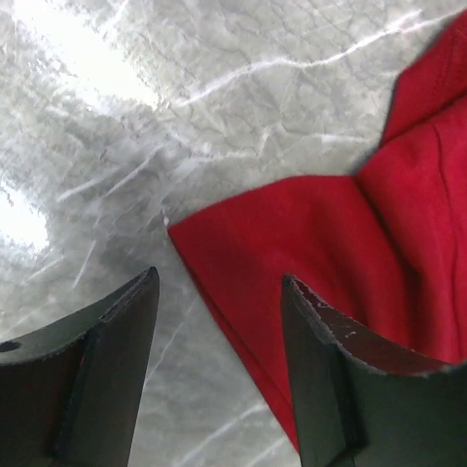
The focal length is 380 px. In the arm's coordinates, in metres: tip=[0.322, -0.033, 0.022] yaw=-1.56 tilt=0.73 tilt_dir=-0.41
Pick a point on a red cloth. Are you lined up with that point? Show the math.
Red cloth: at (313, 253)
Where the gripper would land if lowered straight down: (212, 274)
Gap right in the image: about 0.044 m
Gap up in the image: about 0.007 m
Image right, in the arm's axes = (cos(yaw), sin(yaw)) = (cos(-1.56), sin(-1.56)) = (0.011, -1.000)
Image up, in the arm's axes = (-sin(yaw), cos(yaw)) = (1.000, 0.011)
Move = gap right * image right + gap up * image up = 0.044 * (0.011, -1.000) + 0.007 * (1.000, 0.011) = (0.007, -0.044) m
New position = tip + move = (0.322, -0.033) + (0.007, -0.044) = (0.329, -0.077) m
Length of the move = sqrt(0.007^2 + (-0.044)^2) = 0.045 m
Lined up (within 0.02 m)? 0.045 >= 0.02, so no
